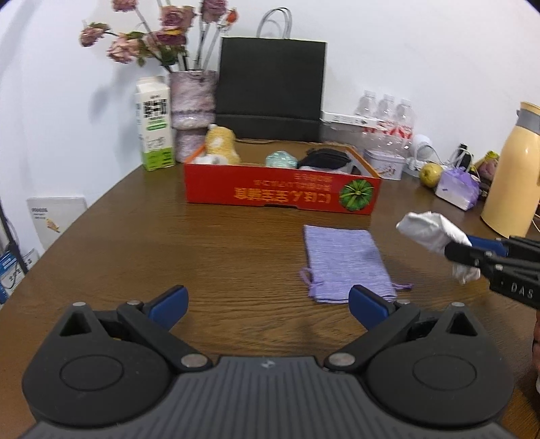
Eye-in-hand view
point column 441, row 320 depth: 7.1 cm
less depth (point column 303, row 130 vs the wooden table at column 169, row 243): the wooden table at column 169, row 243
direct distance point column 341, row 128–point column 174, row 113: 40.7 cm
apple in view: N
